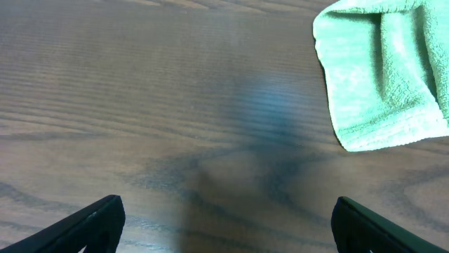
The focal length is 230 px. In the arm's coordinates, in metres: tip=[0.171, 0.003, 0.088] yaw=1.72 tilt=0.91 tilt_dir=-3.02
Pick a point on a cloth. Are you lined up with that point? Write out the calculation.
Cloth: pixel (382, 38)
Going straight down, the gripper lands at: (220, 221)
Error right in the picture: about 0.185 m
Error up in the picture: about 0.197 m
Picture right, in the arm's axes = (cos(yaw), sin(yaw)) = (cos(1.72), sin(1.72)) = (-0.149, 0.989)
Picture up, in the arm's axes = (-sin(yaw), cos(yaw)) = (-0.989, -0.149)
Move = error right * picture right + error up * picture up = 0.185 * (-0.149, 0.989) + 0.197 * (-0.989, -0.149) = (-0.222, 0.154) m
New position = tip + move = (0.171, 0.003) + (-0.222, 0.154) = (-0.051, 0.157) m
Distance to move = sqrt((-0.222)^2 + 0.154^2) = 0.270 m
Lined up (within 0.02 m)? 0.270 >= 0.02, so no
